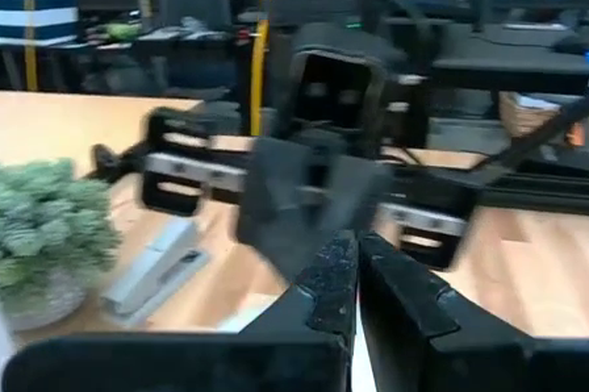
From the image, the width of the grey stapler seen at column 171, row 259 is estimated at 4.8 centimetres.
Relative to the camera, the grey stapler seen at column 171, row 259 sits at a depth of 41.3 centimetres.
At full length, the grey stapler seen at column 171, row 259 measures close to 11.4 centimetres.
